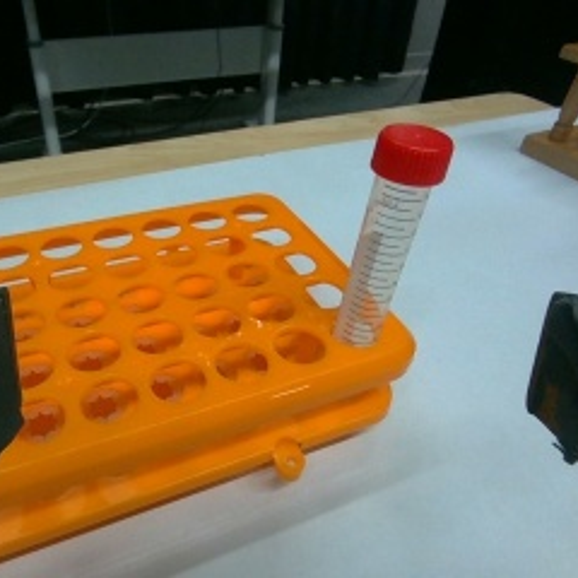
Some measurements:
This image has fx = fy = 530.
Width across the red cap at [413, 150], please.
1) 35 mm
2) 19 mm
2
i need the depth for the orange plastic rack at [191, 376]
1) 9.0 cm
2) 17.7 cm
2
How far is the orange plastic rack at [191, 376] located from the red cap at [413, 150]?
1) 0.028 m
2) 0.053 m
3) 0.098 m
3
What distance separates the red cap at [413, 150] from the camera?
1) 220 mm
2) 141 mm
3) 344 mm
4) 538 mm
2
